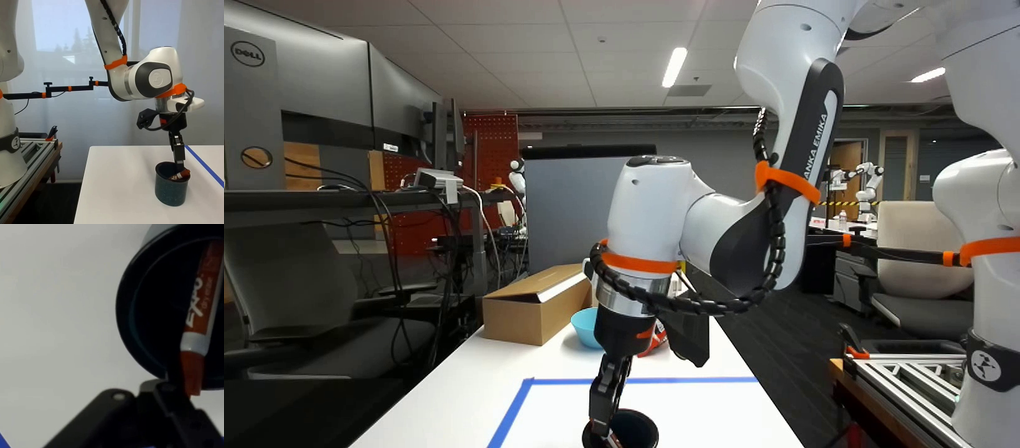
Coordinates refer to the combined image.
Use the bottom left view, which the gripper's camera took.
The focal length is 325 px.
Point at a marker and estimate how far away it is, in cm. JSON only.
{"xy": [202, 300], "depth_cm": 19.7}
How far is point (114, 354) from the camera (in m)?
0.313
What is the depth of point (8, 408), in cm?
36.7
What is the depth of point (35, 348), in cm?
31.6
